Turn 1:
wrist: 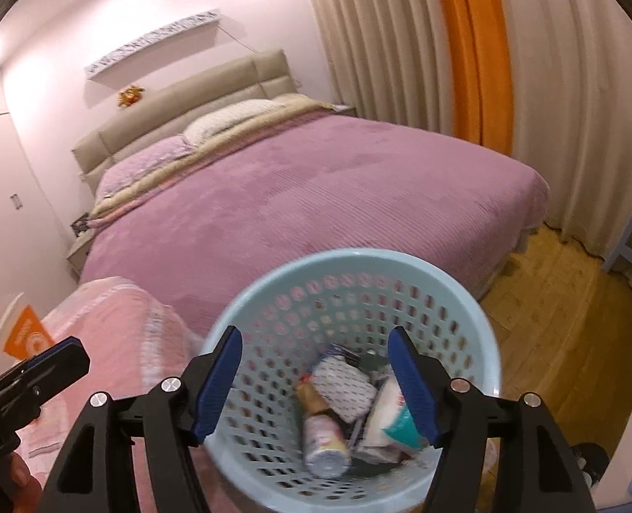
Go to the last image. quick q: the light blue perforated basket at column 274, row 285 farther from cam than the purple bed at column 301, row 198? no
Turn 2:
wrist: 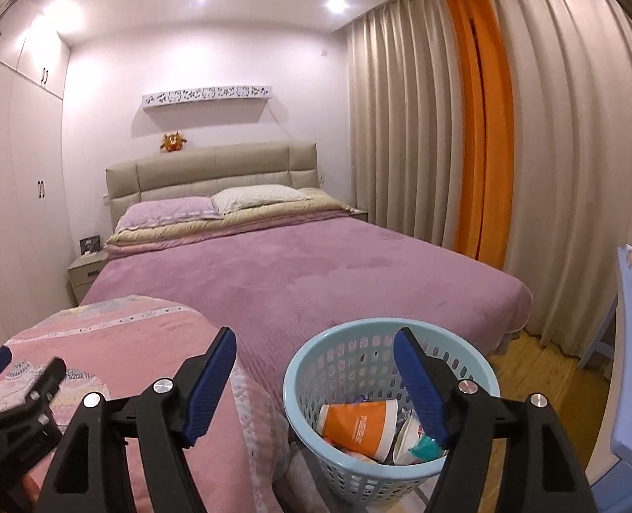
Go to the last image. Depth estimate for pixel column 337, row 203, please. 195.4 cm or so.
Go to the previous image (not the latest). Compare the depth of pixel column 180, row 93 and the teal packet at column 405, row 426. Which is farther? Pixel column 180, row 93, by depth.
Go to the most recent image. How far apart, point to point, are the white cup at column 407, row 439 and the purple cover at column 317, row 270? It comes to 77.2 cm.
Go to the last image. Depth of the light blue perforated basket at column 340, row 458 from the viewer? Close to 19.1 cm.
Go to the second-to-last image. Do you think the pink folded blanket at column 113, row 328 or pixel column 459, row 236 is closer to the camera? the pink folded blanket at column 113, row 328
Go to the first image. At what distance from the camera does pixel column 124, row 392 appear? Roughly 19.4 cm from the viewpoint.
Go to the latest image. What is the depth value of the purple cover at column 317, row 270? Depth: 103.5 cm.
